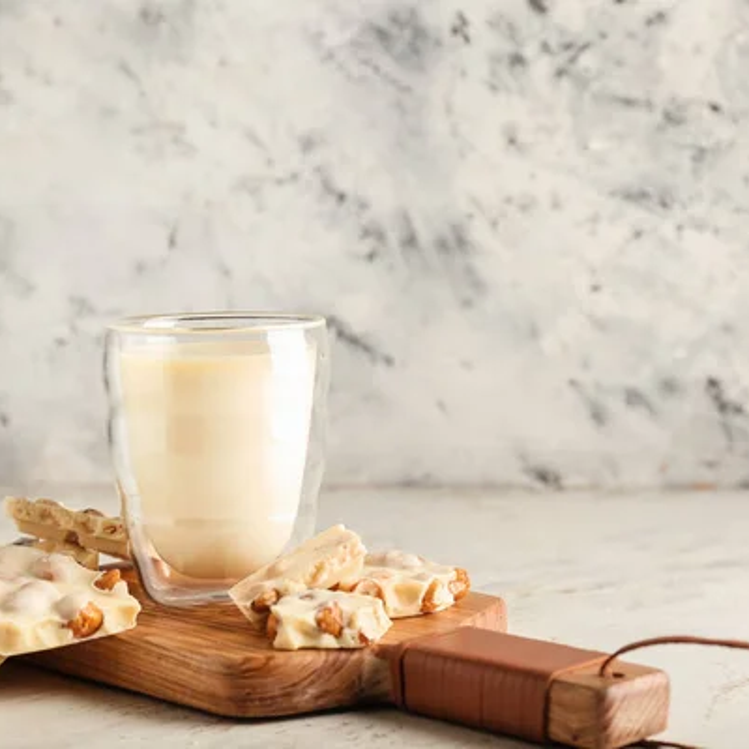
<question>What is the distance between the camera and the wooden serving board at (x=248, y=658)? [m] A rough figure will do.</question>
<answer>0.85</answer>
<question>To pick up the double-walled glass at (x=214, y=444), how wide is it across? [m] A rough figure will do.</question>
<answer>0.08</answer>
<question>Report the depth value at the glass rim. [m] A rough figure will do.</question>
<answer>0.97</answer>
<question>Okay, and how long is the glass rim? [m] A rough figure will do.</question>
<answer>0.09</answer>
